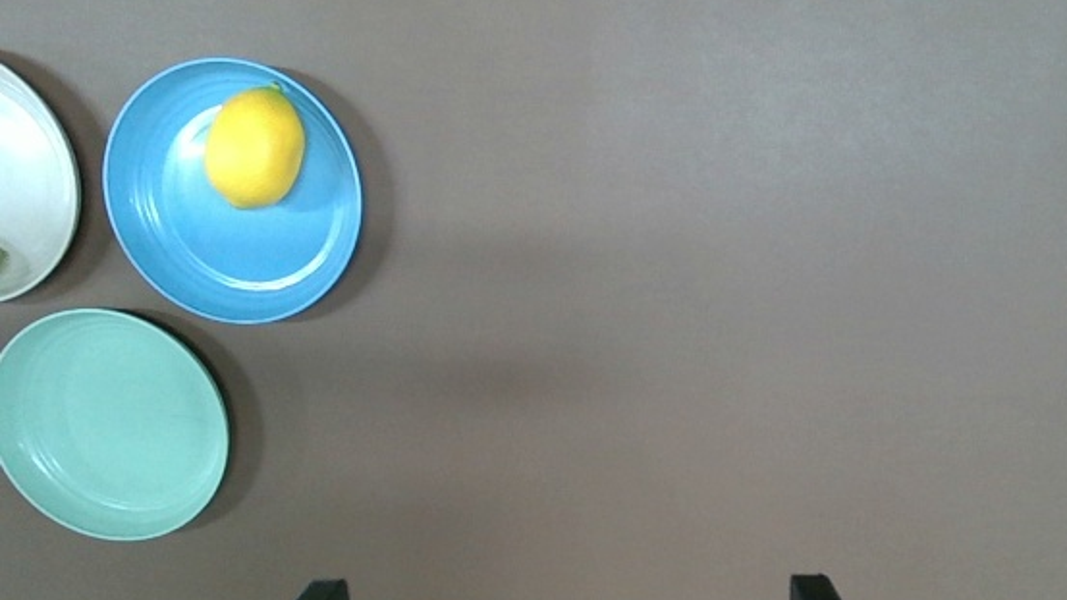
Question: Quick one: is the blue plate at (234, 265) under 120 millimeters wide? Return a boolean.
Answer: false

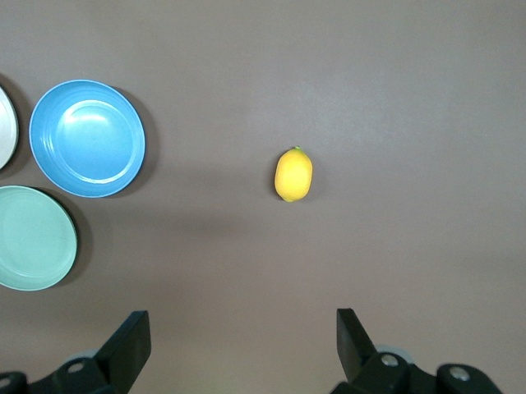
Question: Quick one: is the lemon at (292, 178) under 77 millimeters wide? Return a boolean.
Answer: true

